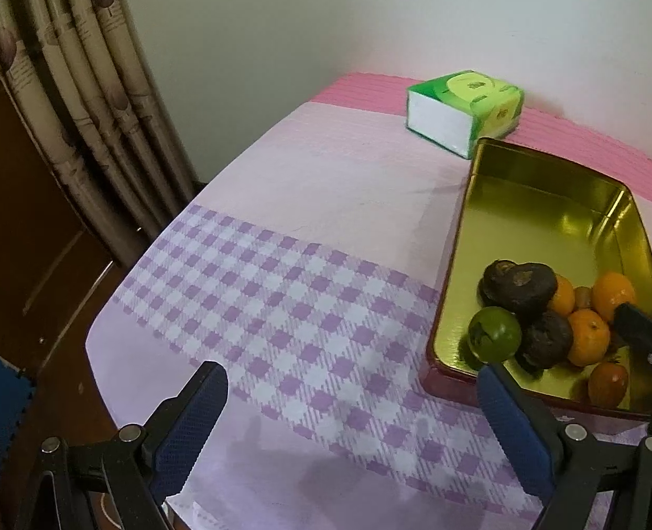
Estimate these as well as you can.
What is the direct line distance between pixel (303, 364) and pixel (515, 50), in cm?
approximately 51.0 centimeters
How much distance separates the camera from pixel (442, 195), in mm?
approximately 292 millimeters
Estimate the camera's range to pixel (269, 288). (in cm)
approximately 25.5 centimeters
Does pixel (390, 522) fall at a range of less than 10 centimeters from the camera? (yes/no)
no
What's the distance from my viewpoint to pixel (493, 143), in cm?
approximately 26.7 centimeters
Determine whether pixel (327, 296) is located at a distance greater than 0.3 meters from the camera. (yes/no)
no
